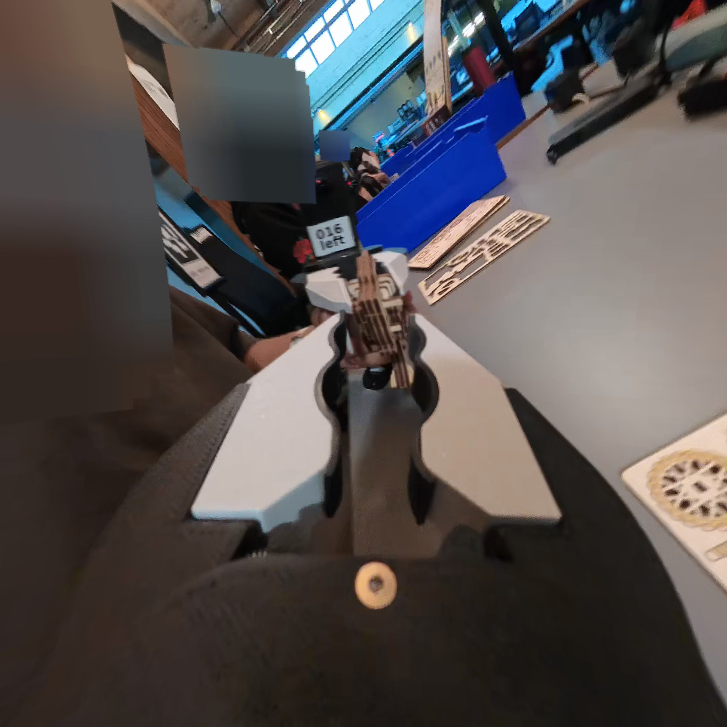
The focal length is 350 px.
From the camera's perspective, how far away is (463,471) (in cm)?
7.1

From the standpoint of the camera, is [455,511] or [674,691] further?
[455,511]

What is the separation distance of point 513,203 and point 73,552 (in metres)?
0.57

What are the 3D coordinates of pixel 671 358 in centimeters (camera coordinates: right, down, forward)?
(16.9, -0.3, 18.1)

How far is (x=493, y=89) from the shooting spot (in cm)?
76.3

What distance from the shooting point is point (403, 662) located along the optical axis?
0.04 metres

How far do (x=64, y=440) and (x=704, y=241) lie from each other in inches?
16.58

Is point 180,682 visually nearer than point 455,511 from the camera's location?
Yes

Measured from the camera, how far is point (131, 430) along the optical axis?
0.826 ft

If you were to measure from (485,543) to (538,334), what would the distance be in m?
0.24

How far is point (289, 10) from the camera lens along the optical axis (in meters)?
4.51

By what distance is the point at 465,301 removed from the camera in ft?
1.24

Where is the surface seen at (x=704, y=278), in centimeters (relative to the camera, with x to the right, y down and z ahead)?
(21.0, -5.3, 19.9)

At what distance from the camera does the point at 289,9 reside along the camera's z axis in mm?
4506

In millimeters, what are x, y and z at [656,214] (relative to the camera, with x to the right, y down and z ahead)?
(241, -123, 266)

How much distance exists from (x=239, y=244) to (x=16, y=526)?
15.172 feet

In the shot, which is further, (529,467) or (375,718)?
(529,467)

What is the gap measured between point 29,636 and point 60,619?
10mm

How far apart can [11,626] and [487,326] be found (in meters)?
0.34

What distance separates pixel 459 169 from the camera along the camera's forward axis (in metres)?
0.57

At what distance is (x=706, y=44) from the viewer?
1.398 ft
